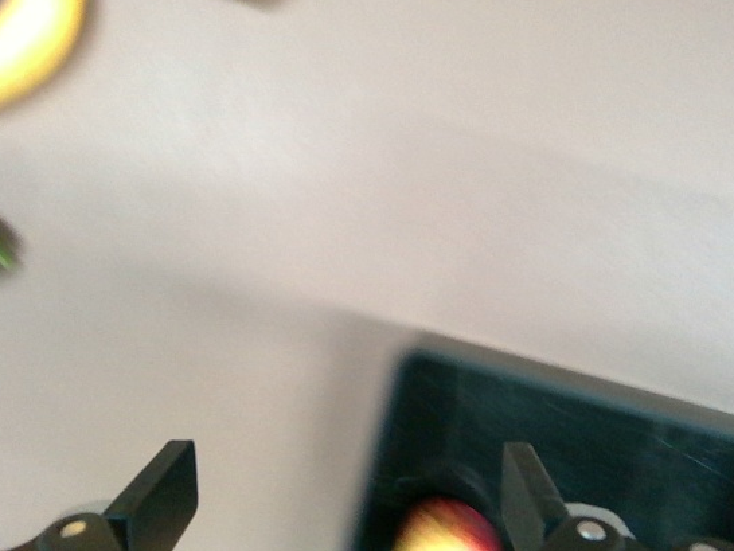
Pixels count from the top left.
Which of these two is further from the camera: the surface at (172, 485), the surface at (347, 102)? the surface at (347, 102)
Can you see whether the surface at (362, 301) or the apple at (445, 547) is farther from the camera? the surface at (362, 301)
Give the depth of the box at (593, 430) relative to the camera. approximately 38.1cm
